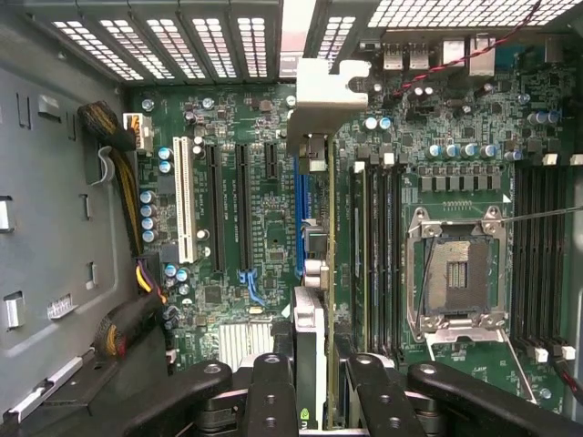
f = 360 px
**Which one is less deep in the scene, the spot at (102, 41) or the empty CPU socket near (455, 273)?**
the spot at (102, 41)

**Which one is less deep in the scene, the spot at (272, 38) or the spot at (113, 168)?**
the spot at (272, 38)

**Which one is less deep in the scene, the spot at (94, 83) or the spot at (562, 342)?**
the spot at (94, 83)

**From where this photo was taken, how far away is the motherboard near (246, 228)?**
25.5cm

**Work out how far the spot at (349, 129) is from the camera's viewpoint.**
25.8cm

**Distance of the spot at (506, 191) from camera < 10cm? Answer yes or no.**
no

